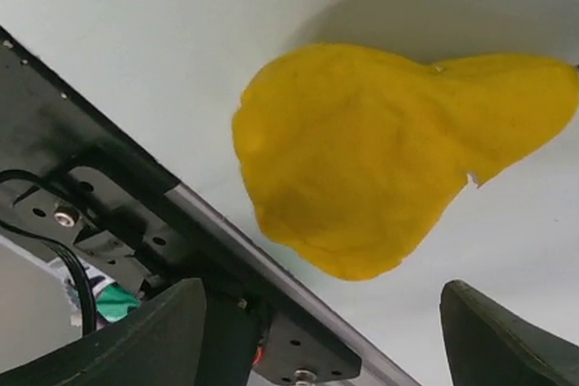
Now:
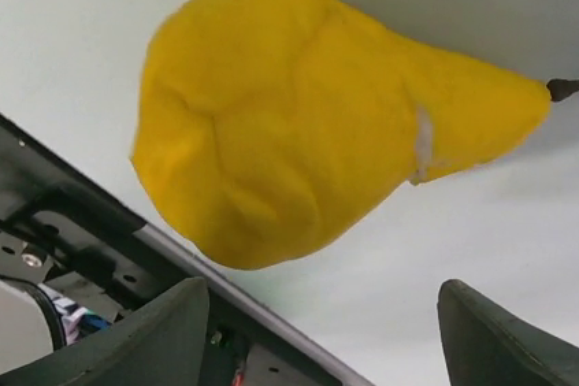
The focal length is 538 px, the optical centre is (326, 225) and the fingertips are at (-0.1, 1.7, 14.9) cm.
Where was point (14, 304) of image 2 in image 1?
[36, 278]
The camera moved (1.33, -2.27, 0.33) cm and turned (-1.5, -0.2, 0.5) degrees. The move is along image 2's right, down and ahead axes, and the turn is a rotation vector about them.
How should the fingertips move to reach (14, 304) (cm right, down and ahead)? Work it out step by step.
Match in image 1: (36, 278)
Lens distortion: small
With the camera's turn undone = (36, 278) rotated by (1.5, 0.2, -0.5) degrees = (39, 266)
Shift in y = 266 - 304 = -38 px
Pixels from centre = 266 - 225 = 41 px
Depth = (focal length * move down - pixels from centre * move ahead) / shift = (538 * (-2.27) - 41 * 0.33) / (-38) = (-1221.26 - 13.53) / (-38) = -1234.79 / (-38) = 32.5 cm
Right of the camera: about -19.2 cm
Down from the camera: about 4.8 cm
From the fingertips = (right, down, depth) - fingertips = (-19.2, 4.8, 32.5) - (-0.1, 1.7, 14.9) = (-19.1, 3.1, 17.6) cm
Would closing now pinch that exact spot? no
